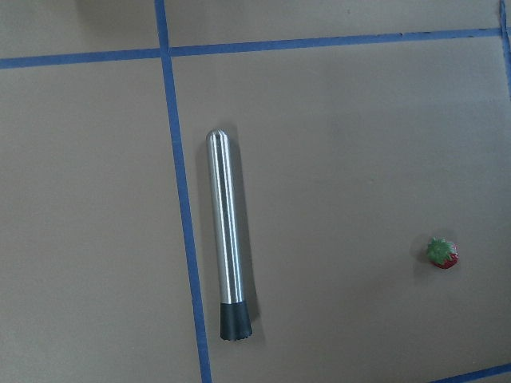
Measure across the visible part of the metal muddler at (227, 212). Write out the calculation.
Physical span: about 20.7 cm
Opposite edges: (222, 131), (236, 339)
Span in the image = sqrt((236 - 222)^2 + (339 - 131)^2) = 208 px
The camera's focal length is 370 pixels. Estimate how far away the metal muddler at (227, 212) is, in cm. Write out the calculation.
Depth = focal length * physical span / span in the image = 370 * 20.7 / 208 = 36.8 cm
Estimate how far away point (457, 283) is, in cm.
42.6
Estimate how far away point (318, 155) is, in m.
0.41
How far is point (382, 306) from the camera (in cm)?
41.1
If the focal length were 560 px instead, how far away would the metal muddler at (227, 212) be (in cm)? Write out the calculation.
Depth = focal length * physical span / span in the image = 560 * 20.7 / 208 = 55.7 cm
